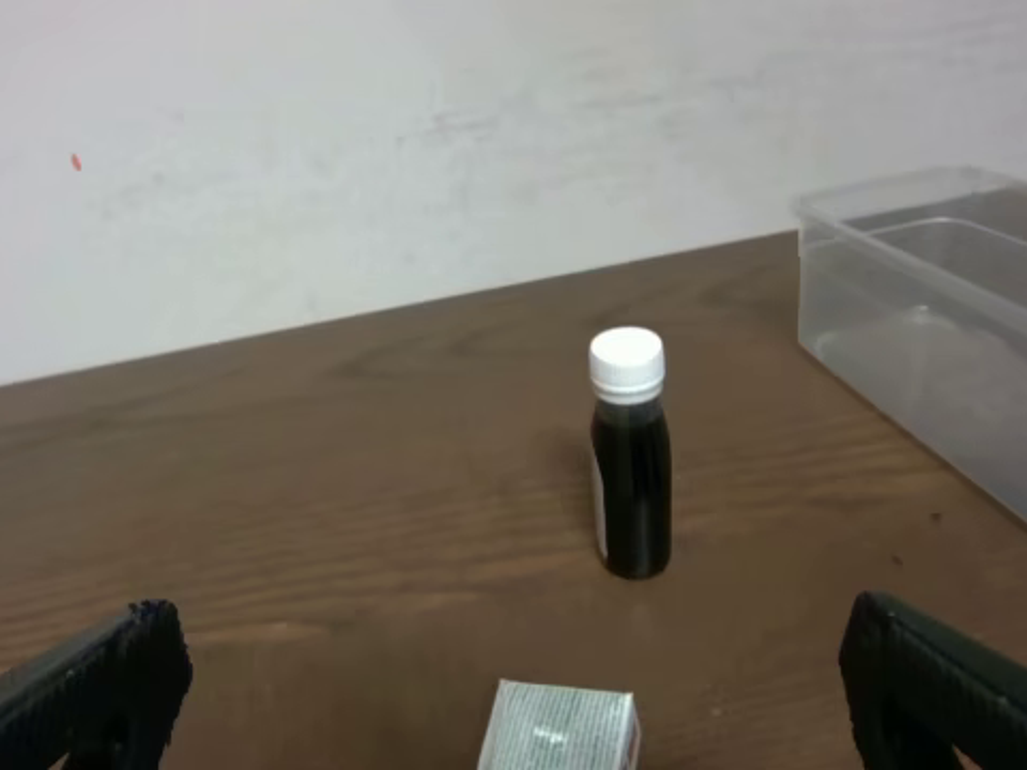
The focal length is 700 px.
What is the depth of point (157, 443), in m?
0.481
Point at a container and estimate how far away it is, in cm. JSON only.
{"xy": [978, 321], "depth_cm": 31.1}
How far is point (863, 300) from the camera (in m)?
0.395
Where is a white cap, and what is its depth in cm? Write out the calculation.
Location: (627, 345)
Edge pixels: (626, 328), (626, 403)
Apparent span = 403 - 328 = 75 px
Physical span ≈ 3.1 cm
Depth = focal length * physical span / apparent span = 700 * 3.1 / 75 = 28.9 cm
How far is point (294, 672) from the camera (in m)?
0.302
